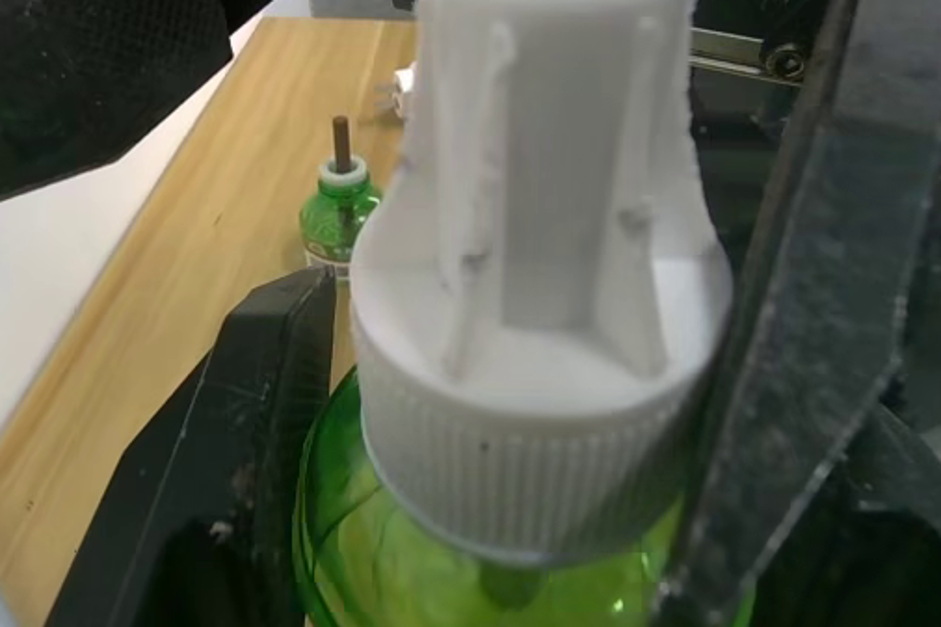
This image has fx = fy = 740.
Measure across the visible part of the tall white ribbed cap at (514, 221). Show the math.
Real size ≈ 2.9 cm
Edge pixels: (391, 190), (730, 277)
Size in the image = √((730 − 391)² + (277 − 190)²) = 350 px
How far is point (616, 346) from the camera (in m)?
0.055
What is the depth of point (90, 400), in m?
0.299
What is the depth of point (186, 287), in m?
0.355
